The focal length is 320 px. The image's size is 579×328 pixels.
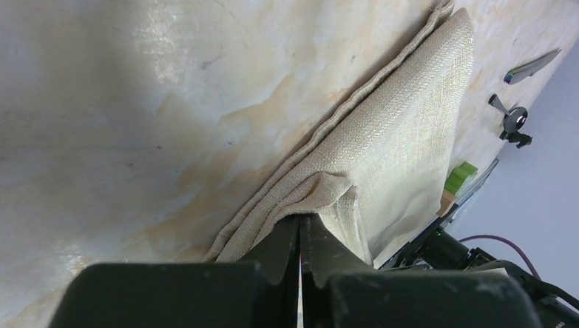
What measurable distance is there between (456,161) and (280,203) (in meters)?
0.326

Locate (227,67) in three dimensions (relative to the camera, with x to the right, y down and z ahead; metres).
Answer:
(-0.016, -0.026, 0.086)

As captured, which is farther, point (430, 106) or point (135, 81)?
point (430, 106)

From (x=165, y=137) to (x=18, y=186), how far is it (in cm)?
3.2

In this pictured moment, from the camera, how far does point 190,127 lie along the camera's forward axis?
8.9 cm

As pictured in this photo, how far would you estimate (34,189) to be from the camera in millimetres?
70

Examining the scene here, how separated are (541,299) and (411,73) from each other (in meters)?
0.291

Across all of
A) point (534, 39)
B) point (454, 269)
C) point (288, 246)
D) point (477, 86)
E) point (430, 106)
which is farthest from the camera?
point (454, 269)

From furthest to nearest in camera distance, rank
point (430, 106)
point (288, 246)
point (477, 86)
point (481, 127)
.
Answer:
point (481, 127), point (477, 86), point (430, 106), point (288, 246)

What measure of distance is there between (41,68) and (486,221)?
0.912 meters

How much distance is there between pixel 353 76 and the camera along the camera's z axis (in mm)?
129

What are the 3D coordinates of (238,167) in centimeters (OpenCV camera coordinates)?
(-1.8, 0.1, 11.2)

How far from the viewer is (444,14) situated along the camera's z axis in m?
0.145

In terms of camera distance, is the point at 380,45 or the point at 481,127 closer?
the point at 380,45

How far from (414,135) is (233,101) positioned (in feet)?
0.393

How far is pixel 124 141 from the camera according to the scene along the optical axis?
0.256 ft

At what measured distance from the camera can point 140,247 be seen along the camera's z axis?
0.335ft

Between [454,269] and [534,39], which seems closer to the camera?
[534,39]

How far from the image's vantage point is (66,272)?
0.088 m

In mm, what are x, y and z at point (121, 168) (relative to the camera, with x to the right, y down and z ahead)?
(-42, 1, 81)

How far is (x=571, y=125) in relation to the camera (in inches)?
22.87

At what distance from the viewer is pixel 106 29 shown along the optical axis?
0.204 feet

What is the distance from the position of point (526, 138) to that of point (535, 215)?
300 mm
